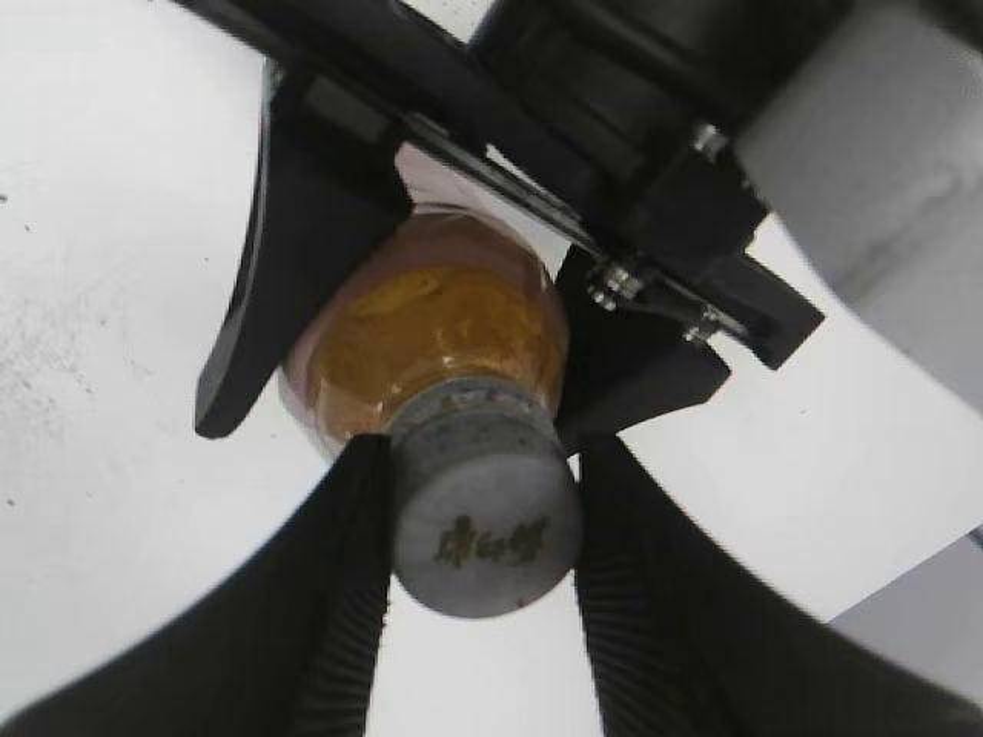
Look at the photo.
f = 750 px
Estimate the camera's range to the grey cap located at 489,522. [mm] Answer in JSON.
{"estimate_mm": 103}
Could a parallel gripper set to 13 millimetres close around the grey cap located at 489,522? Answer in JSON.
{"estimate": false}
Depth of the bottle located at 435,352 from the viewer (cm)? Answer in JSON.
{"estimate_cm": 13}
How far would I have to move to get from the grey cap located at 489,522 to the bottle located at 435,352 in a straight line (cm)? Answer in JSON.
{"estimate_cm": 4}
